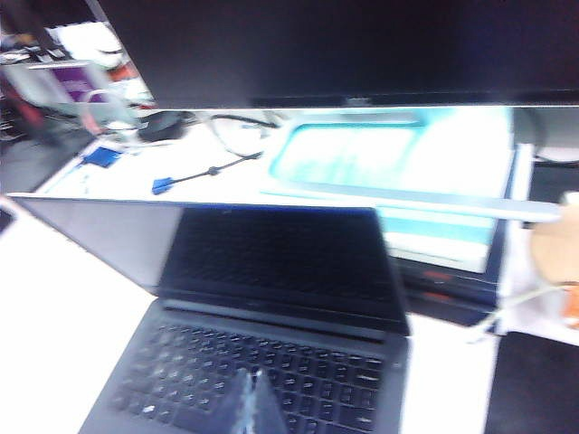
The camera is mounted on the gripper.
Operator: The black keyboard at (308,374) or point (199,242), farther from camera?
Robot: the black keyboard at (308,374)
